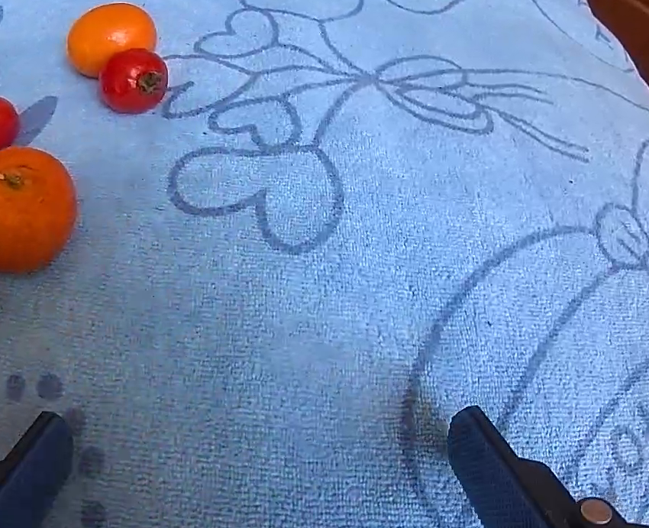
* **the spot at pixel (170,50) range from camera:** 0.21 meters.
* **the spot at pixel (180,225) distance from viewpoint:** 0.15 meters.
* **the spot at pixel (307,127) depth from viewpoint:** 0.18 meters.
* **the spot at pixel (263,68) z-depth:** 0.20 meters.
